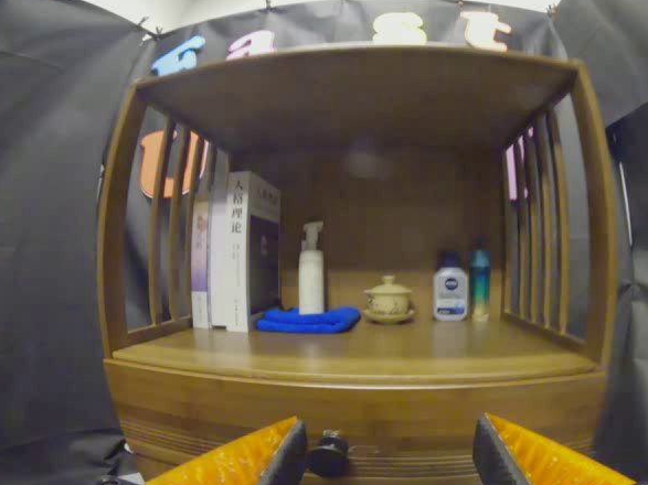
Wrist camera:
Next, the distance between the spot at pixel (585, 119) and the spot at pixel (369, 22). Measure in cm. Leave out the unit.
102.0
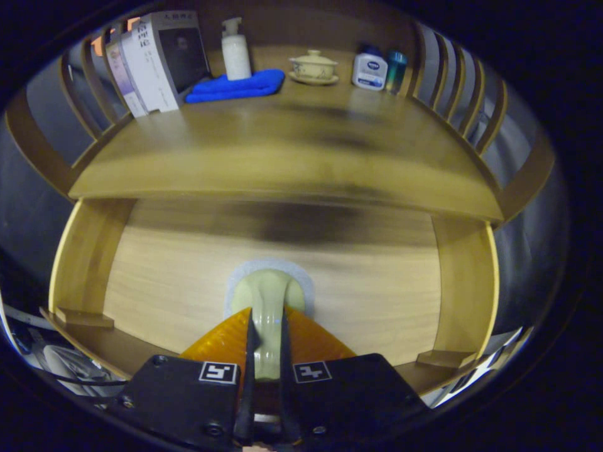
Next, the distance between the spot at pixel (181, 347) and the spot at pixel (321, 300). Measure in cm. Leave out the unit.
16.1
